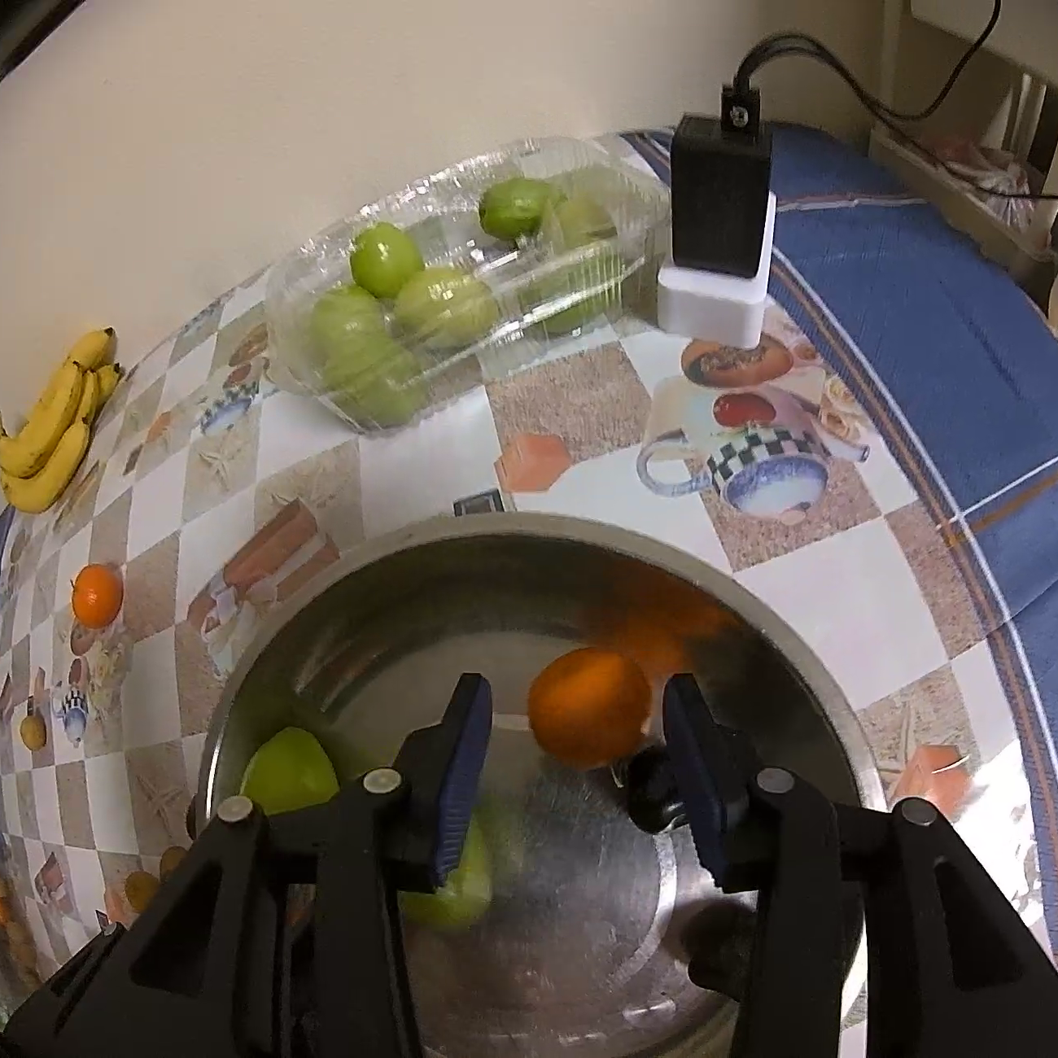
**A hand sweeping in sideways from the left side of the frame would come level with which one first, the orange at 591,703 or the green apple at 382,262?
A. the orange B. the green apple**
B

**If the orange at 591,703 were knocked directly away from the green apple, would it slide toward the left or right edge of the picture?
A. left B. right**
B

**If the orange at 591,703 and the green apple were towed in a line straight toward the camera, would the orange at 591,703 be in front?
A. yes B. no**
A

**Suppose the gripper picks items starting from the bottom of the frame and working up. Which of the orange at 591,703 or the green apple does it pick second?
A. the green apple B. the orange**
A

